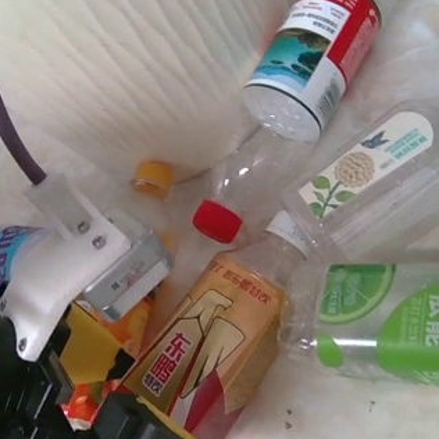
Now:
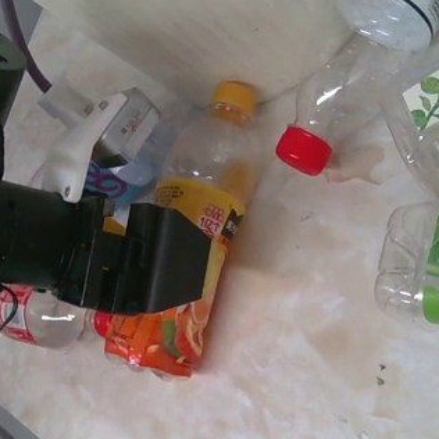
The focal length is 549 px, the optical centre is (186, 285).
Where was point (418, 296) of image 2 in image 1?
[314, 343]
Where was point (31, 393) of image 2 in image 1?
out of view
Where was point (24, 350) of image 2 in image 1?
out of view
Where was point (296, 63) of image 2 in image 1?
[210, 148]
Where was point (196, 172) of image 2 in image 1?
hidden
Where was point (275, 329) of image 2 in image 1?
hidden
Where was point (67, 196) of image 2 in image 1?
moved
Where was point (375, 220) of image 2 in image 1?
hidden
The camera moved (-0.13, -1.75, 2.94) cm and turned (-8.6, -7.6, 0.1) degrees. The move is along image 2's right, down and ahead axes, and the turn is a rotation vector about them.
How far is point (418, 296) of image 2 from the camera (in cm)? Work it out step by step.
Same point in image 1: (314, 343)
Lens distortion: small
With the camera's turn undone = (314, 343) rotated by (8.6, 7.6, -0.1) degrees = (393, 261)
Parallax in y = 261 - 296 = -35 px
Pixels from centre = 261 - 285 = -24 px
Depth = (focal length * move down - pixels from centre * move ahead) / parallax = (549 * (-1.75) - (-24) * 2.94) / (-35) = (-960.75 - (-70.56)) / (-35) = -890.19 / (-35) = 25.4 cm
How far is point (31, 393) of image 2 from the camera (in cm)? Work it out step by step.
Same point in image 1: out of view, so can't triangulate
Depth: about 50.0 cm
